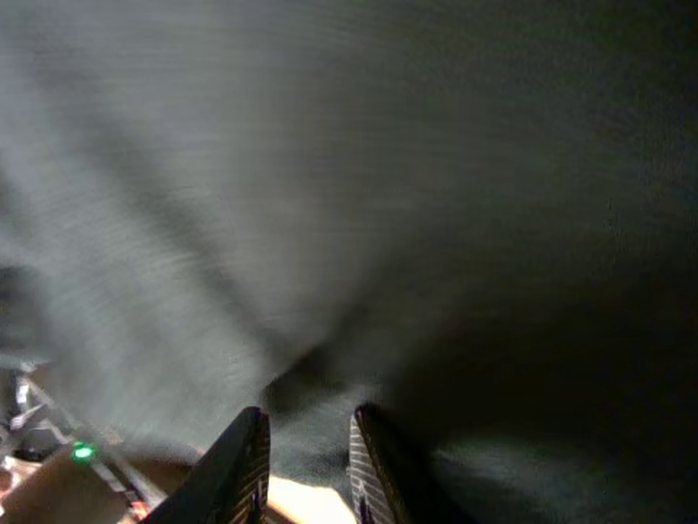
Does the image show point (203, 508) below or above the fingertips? below
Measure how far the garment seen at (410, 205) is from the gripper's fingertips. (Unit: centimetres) 5.1cm
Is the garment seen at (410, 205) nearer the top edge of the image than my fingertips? yes
